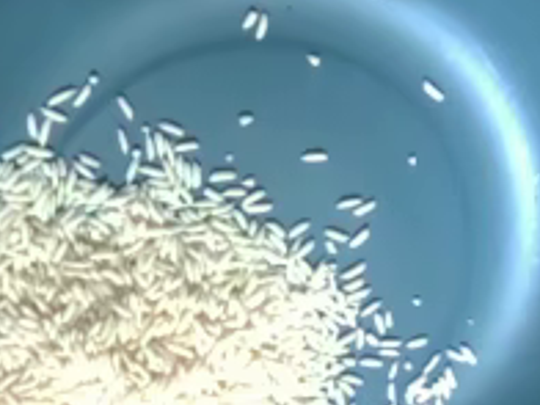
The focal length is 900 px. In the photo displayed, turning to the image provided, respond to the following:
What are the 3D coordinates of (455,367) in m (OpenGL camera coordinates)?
(0.050, -0.045, -0.252)

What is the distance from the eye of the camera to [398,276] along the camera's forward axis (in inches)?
9.42

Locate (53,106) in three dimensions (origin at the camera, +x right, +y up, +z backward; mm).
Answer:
(-51, 23, -205)

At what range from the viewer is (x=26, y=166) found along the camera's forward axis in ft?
0.68

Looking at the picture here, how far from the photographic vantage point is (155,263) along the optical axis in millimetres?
221

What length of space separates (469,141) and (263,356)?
76mm

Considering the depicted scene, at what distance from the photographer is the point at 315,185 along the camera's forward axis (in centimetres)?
22.6

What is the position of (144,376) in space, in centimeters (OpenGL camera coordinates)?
(-3.2, -4.4, -22.7)

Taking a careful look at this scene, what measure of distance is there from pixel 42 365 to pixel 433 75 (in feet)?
0.39

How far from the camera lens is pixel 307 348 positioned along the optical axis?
0.24 meters

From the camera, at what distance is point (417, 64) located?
0.22 m

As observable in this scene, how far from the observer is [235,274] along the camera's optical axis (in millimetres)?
227

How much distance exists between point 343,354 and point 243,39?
0.09m

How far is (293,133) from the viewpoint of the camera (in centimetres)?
22.1

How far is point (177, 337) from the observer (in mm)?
226

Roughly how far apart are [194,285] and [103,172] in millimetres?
37

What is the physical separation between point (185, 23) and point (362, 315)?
9.0cm

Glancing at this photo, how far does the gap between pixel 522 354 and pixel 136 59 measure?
0.13 meters
